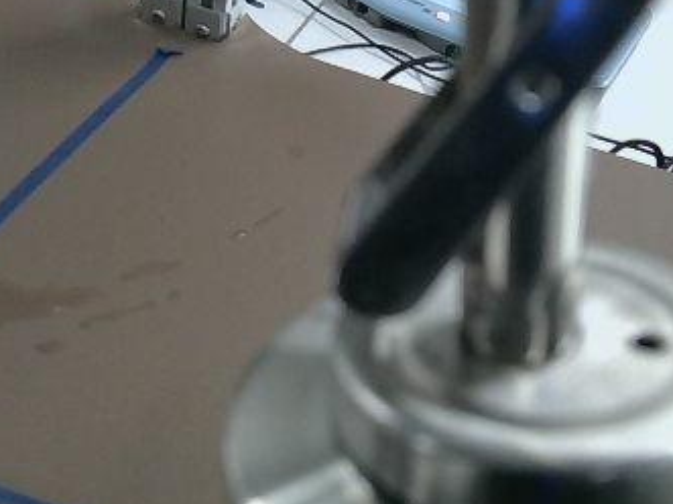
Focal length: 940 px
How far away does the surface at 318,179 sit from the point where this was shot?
22.6in

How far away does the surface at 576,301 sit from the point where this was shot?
4.9in

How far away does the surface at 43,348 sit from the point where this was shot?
17.4in

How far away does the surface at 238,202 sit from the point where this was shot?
21.6in

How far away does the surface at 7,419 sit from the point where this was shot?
16.1in

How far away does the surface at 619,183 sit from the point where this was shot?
24.6in

